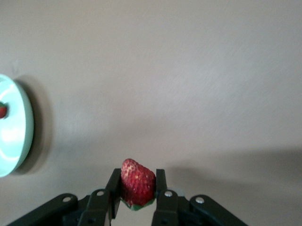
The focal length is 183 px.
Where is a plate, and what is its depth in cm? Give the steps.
Location: (13, 127)
Edge pixels: (17, 82), (17, 168)
Apparent size = 168 − 82 = 86 px
Real size ≈ 15.5 cm
Depth = focal length × real size / apparent size = 183 × 15.5 / 86 = 33.0 cm
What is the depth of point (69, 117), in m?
0.298
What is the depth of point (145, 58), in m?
0.234
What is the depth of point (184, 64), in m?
0.210
